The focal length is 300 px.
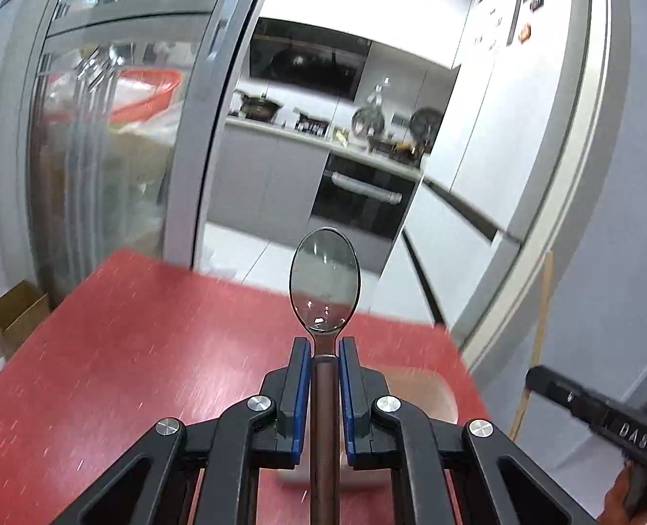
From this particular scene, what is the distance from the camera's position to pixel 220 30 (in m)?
0.378

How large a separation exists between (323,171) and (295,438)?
1897 mm

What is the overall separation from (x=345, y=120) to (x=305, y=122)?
380 millimetres

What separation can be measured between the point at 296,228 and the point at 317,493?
6.570 ft

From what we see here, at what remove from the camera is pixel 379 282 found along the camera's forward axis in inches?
62.27

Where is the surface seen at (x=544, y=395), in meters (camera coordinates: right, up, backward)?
(0.149, -0.089, -0.146)

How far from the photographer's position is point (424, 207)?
3.943 feet

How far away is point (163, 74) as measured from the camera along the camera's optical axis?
0.446 meters

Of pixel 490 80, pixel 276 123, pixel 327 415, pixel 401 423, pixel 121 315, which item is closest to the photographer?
pixel 401 423

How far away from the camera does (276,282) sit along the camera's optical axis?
1686mm

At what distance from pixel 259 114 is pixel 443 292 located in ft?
5.781

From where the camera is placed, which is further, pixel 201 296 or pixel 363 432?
pixel 201 296

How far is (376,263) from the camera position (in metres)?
2.103

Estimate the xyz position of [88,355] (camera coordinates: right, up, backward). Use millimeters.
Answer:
(-324, -126, -302)

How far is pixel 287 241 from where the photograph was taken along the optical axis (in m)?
2.088

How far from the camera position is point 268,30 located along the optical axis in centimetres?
168.7

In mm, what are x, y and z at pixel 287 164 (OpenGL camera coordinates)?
(-234, 638, -1859)

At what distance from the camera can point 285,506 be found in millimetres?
232

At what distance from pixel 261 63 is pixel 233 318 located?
89.59 inches

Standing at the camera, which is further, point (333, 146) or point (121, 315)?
point (333, 146)

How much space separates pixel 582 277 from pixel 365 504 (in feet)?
1.815

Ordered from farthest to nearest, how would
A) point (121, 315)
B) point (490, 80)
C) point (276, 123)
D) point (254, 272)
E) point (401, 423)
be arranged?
point (276, 123) → point (254, 272) → point (490, 80) → point (121, 315) → point (401, 423)

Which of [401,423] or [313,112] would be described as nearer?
[401,423]
